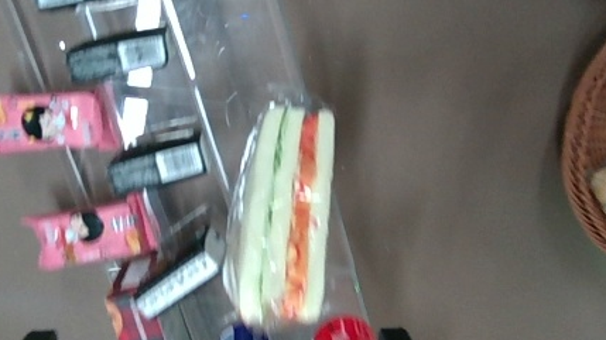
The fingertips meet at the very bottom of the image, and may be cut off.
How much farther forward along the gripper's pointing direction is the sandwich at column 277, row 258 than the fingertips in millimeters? 163 mm along the approach axis.
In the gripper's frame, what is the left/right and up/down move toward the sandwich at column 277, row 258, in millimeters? The gripper should go 21 mm right and 33 mm down.
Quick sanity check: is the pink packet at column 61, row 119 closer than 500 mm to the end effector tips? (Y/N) Y
